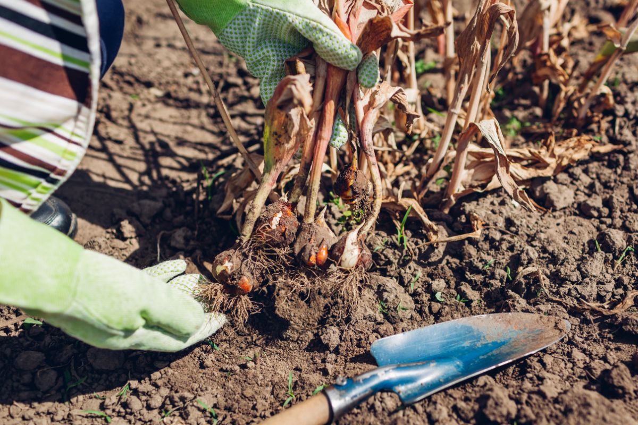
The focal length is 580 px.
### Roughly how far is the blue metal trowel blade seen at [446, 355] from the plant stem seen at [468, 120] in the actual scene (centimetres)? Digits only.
25

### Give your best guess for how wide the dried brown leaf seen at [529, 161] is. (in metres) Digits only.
0.04

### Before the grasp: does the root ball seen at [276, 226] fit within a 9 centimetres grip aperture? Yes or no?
Yes

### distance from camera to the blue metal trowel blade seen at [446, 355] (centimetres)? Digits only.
56

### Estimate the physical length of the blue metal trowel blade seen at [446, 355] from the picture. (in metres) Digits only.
0.24

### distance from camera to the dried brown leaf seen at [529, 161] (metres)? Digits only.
0.72

